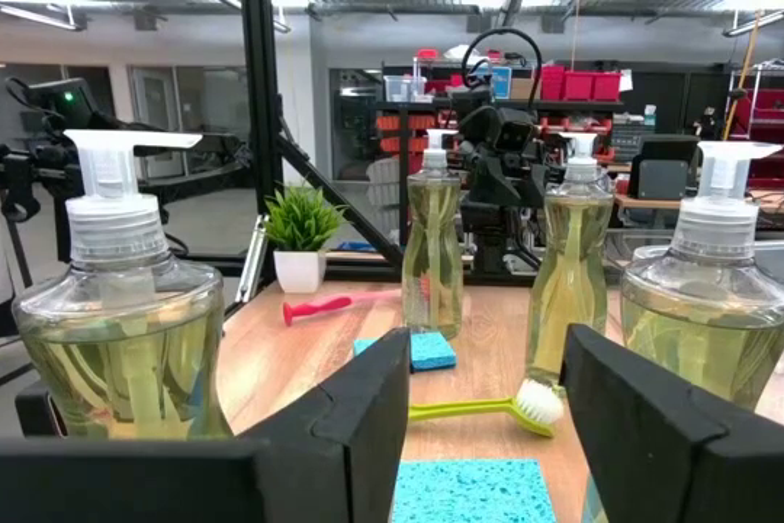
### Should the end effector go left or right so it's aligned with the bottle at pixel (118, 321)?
left

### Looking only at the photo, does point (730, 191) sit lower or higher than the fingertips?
higher

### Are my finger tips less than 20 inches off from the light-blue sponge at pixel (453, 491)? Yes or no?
yes

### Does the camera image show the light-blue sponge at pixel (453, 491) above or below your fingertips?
below

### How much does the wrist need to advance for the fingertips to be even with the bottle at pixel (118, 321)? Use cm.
~4.4 centimeters

